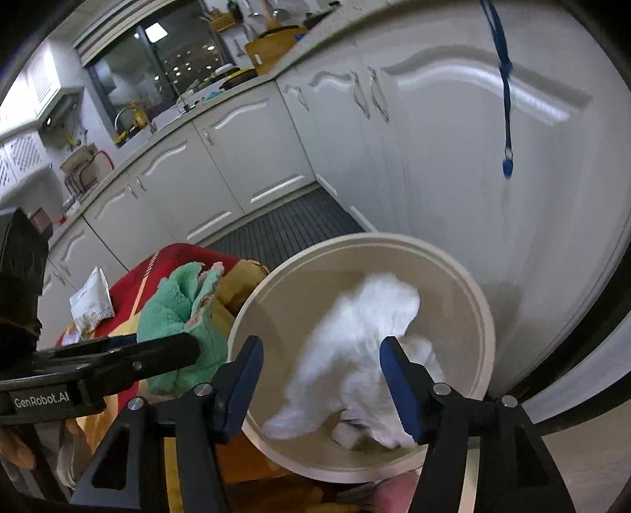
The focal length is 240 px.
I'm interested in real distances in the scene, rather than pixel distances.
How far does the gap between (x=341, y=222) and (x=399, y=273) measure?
0.82m

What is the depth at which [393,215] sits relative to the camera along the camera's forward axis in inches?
22.58

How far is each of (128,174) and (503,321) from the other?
1.61 meters

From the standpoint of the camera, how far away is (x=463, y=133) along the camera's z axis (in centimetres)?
21.2

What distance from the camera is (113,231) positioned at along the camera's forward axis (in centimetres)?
109.4

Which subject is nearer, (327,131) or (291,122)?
(327,131)

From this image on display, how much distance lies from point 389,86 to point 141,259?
1.64 m

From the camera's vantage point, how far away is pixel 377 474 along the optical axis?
0.12 metres

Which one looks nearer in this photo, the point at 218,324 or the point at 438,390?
the point at 438,390

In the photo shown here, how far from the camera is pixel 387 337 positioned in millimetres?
116

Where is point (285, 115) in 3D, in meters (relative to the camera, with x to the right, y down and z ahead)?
(-0.164, -0.861, 1.051)

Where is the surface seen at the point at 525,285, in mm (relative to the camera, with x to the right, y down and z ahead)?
(264, 7, 222)

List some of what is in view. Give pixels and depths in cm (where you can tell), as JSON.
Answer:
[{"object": "crumpled white tissue", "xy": [363, 355]}, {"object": "round cream bin", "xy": [483, 316], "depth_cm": 17.3}, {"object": "white cabinet doors", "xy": [454, 130], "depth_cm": 22.5}, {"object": "white printed packet", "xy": [93, 302]}, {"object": "cloth", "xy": [178, 312], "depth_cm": 14.2}]

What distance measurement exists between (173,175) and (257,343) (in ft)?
4.42

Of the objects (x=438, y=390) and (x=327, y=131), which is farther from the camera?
(x=327, y=131)

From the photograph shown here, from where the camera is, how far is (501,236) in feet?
0.79

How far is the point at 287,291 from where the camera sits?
312mm

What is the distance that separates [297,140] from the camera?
116.7 centimetres
